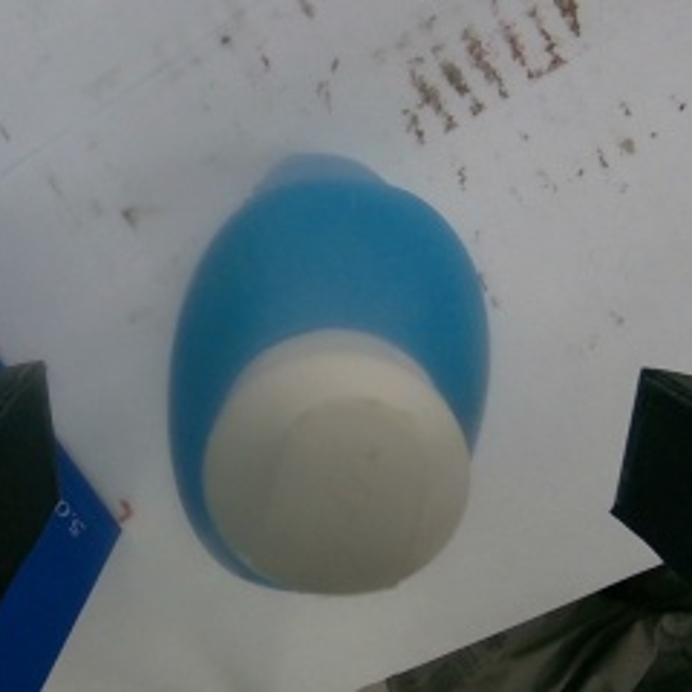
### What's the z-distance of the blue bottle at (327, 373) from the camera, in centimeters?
7.1cm.

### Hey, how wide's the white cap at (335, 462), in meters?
0.031m.

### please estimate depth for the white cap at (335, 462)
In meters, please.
0.069m.

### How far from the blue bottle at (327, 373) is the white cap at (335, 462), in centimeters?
1.0cm.

